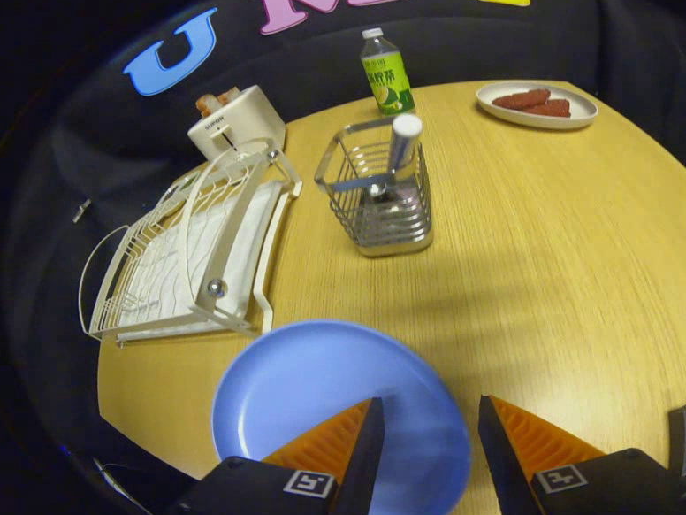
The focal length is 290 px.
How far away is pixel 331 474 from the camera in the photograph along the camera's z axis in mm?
71

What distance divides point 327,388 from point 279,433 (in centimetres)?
6.0

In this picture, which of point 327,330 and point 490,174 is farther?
point 490,174

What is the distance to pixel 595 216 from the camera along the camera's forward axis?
0.18m

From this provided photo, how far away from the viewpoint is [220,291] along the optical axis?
206 mm

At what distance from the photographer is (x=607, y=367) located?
11.3 centimetres

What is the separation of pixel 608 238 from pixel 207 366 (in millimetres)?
413

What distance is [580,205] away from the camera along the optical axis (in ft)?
0.65

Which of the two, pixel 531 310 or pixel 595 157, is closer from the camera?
pixel 531 310

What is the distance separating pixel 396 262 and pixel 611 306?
0.18 m

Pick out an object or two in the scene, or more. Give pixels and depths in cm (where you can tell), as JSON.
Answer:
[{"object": "wire metal basket", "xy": [379, 199]}, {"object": "white toaster", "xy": [239, 119], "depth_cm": 39.2}, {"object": "blue plate", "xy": [310, 395], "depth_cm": 18.9}, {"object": "spoon", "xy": [404, 142], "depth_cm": 13.0}, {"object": "wooden table", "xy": [583, 252], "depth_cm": 17.0}, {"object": "green-labelled bottle", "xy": [387, 71]}]

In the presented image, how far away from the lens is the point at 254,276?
0.28m

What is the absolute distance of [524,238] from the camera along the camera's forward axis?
7.90 inches

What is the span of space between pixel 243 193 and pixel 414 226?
171mm

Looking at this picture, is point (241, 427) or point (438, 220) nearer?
point (241, 427)

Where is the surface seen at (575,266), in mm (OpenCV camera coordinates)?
(171, 3, 167)

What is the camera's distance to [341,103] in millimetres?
631

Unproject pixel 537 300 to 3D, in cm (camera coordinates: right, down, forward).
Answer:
(13.3, 3.2, 16.6)
